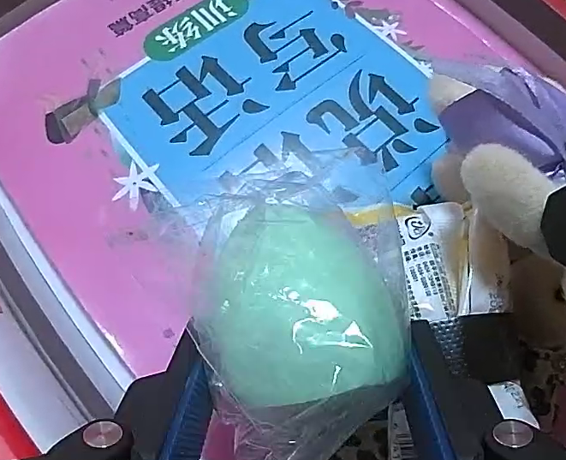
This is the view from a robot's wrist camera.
> How much more depth does the surface at (14, 173) have than the surface at (446, 399)? Answer in a sentence.
Relative to the surface at (446, 399), the surface at (14, 173) is further back by 9.9 centimeters.
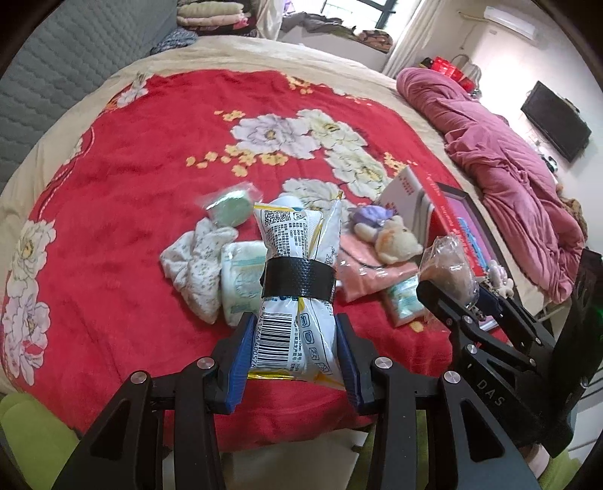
> How much more depth does the surface at (289, 62) have than the surface at (449, 205)? Answer in a sentence.
Relative to the surface at (449, 205), the surface at (289, 62) is further back by 48.5 centimeters.
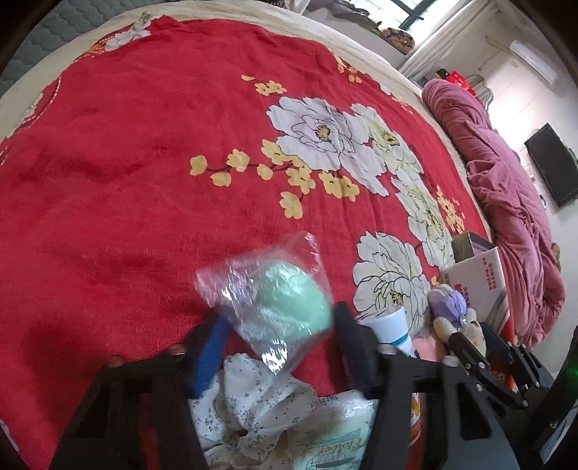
> How much more depth does the surface at (227, 184) have than the surface at (141, 305)? Answer in a sentence.
Relative to the surface at (141, 305), the surface at (227, 184) is further back by 5.3 centimeters.
